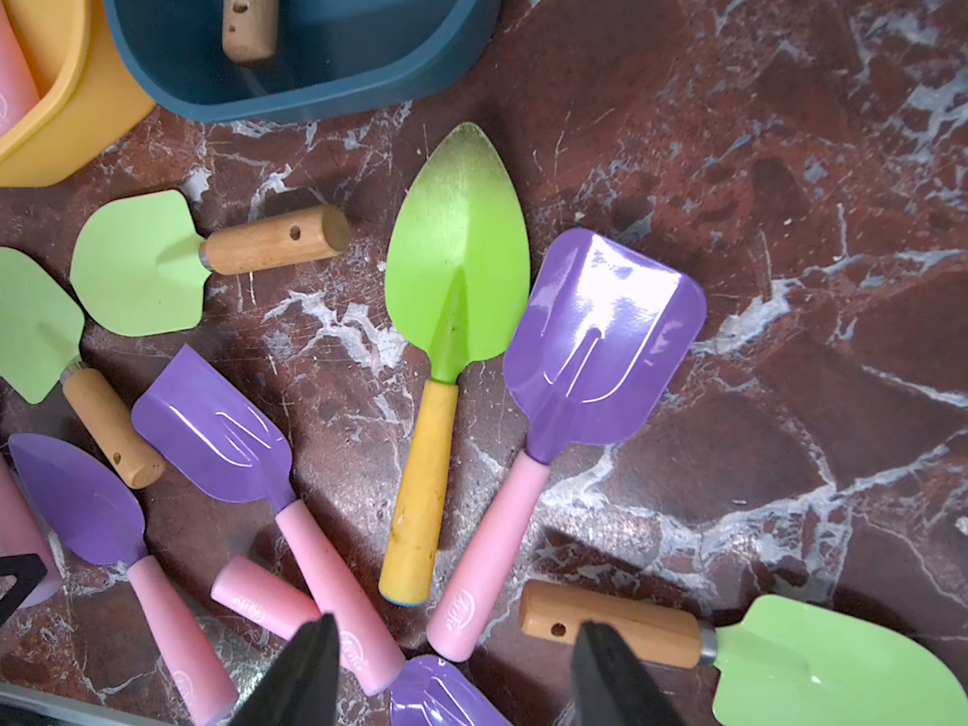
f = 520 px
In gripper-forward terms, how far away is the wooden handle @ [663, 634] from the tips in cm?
9.6

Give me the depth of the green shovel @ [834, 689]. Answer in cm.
23.7

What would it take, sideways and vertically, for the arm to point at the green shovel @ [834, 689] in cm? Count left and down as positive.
[-17.2, 14.8]

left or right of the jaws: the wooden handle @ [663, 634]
right

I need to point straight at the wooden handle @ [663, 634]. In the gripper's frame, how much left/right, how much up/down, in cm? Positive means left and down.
[-9.4, 12.8]

